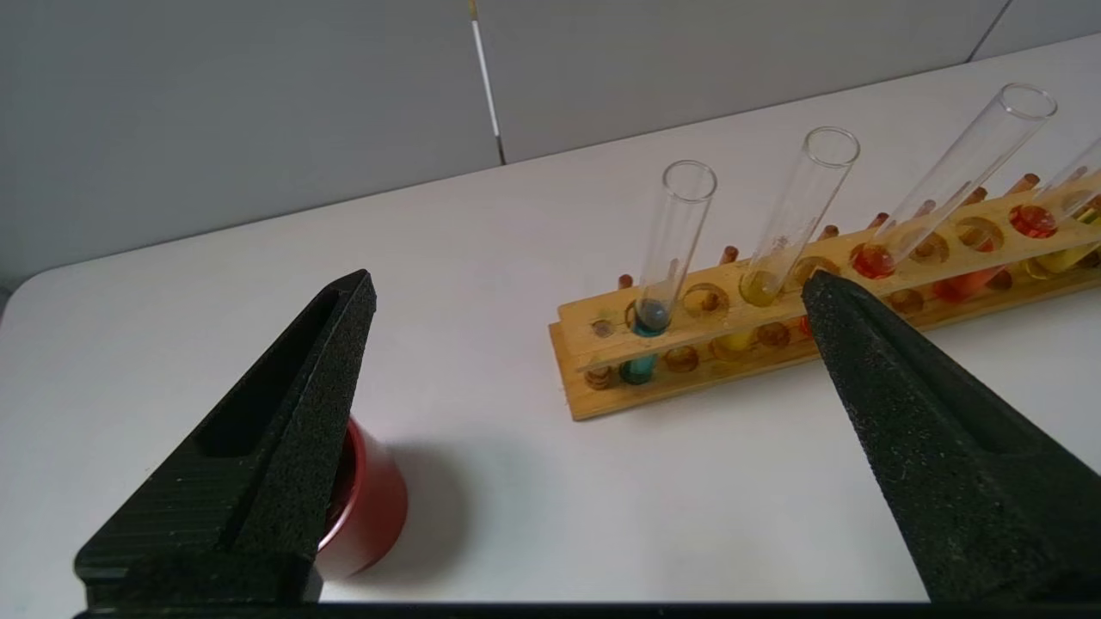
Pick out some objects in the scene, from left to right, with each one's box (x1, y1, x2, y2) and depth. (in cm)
- red cup: [315, 419, 408, 580], 25.9 cm
- wooden test tube rack: [549, 173, 1101, 420], 27.4 cm
- glass test tube: [620, 160, 717, 384], 19.4 cm
- glass test tube: [711, 126, 860, 359], 19.6 cm
- glass test tube: [852, 83, 1057, 279], 19.2 cm
- glass test tube: [934, 138, 1101, 303], 28.6 cm

